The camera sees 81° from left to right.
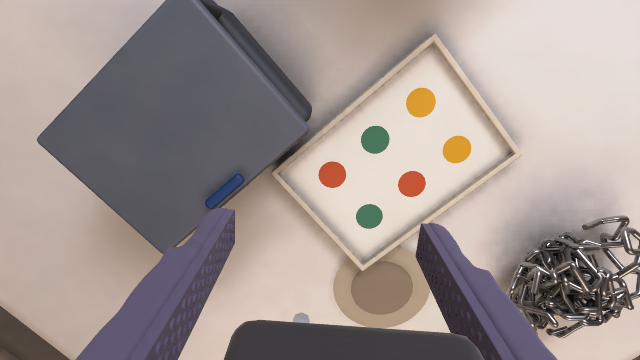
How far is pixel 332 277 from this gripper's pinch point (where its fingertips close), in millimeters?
272

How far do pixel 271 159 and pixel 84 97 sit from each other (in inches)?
5.07

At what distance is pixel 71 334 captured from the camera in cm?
45.3

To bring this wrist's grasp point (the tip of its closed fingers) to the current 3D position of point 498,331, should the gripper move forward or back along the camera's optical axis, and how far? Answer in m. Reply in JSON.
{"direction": "back", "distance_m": 0.069}

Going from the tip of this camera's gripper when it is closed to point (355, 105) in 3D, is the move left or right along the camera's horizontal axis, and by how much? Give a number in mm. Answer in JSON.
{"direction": "right", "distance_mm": 30}

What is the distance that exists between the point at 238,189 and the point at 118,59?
113 mm

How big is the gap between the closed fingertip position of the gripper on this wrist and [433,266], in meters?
0.048

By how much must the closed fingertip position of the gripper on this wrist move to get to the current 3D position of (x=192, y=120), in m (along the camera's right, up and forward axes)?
(-0.089, 0.064, 0.085)

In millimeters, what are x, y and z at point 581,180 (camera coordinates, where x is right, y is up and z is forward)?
(269, -1, 387)

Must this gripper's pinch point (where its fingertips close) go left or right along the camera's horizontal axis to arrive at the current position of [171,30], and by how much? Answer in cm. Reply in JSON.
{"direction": "left", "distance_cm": 9.6}

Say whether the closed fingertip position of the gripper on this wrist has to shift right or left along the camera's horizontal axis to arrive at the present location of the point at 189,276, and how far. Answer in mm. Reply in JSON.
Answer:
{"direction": "left", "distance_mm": 42}

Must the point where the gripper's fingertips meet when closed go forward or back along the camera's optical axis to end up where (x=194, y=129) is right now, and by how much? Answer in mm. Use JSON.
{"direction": "forward", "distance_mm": 87}

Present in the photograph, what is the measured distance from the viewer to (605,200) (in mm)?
393

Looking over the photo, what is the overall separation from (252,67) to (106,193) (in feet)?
0.457

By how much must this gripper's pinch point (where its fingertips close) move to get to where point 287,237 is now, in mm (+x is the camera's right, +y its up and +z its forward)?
(-39, -39, 243)

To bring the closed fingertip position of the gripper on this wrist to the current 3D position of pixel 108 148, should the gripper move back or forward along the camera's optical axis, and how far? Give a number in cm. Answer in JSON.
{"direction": "forward", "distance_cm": 9.1}

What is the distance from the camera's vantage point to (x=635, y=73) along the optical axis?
1.162 feet

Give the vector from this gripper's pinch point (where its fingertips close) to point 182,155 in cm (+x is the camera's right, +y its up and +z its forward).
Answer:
(-9.8, 4.1, 9.3)

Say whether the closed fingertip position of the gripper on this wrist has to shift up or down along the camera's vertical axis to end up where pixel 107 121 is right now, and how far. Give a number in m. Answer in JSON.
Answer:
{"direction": "up", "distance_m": 0.063}

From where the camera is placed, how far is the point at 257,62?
305 millimetres
